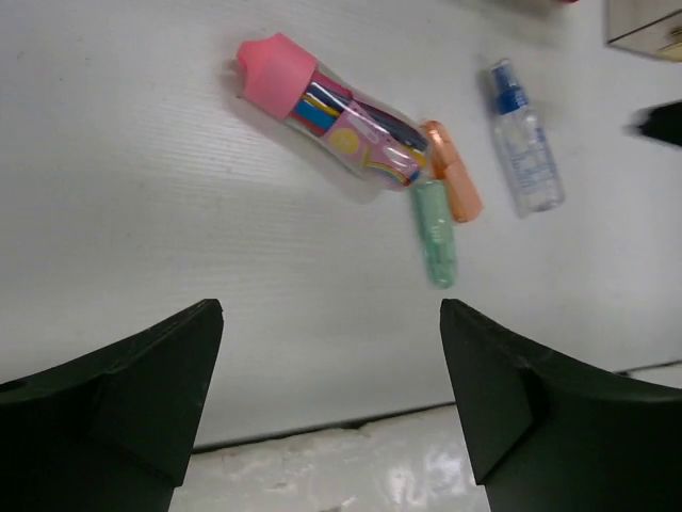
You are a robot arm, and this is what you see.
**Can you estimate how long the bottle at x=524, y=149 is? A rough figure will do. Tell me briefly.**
Best guess, 13 cm.

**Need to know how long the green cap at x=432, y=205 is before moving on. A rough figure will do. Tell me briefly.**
Around 8 cm long.

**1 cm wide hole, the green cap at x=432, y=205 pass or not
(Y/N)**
N

